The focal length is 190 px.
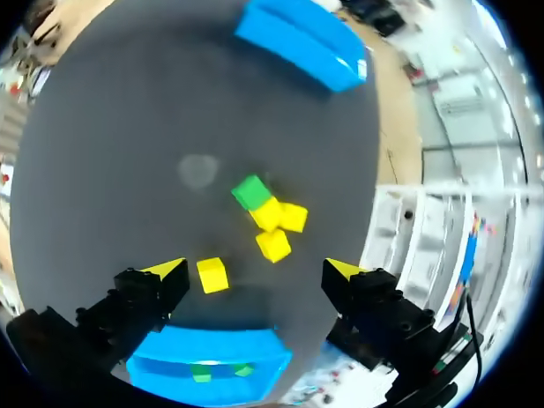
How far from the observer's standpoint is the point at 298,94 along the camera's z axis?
248 millimetres

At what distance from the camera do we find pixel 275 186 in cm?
24.2

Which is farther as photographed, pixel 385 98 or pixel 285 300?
pixel 385 98

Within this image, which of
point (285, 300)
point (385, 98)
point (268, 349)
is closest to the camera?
point (268, 349)

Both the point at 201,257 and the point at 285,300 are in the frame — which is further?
the point at 285,300

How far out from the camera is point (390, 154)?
54.72 inches

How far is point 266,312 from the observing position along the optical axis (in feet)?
0.821

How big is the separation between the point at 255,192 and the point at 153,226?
125 millimetres

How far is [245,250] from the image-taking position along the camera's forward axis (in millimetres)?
230

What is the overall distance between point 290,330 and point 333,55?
0.463m

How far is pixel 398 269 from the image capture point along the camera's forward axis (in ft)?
3.118

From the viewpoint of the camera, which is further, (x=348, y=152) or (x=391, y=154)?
(x=391, y=154)

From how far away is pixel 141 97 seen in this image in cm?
16.1

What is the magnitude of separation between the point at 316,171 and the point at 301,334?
295mm

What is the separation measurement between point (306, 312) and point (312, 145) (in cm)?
27.5

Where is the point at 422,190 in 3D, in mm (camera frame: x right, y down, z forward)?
(1111, -87, 1040)

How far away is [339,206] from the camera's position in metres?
0.292

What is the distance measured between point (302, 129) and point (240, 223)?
0.520 feet

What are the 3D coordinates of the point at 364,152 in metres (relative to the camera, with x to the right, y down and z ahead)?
(0.176, -0.097, 0.314)

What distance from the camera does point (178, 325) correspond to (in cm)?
19.6

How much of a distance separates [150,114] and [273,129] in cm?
16.2

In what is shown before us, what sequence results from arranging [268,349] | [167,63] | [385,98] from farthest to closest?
1. [385,98]
2. [268,349]
3. [167,63]

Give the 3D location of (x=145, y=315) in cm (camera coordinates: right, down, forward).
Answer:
(-4.7, 4.3, 4.9)
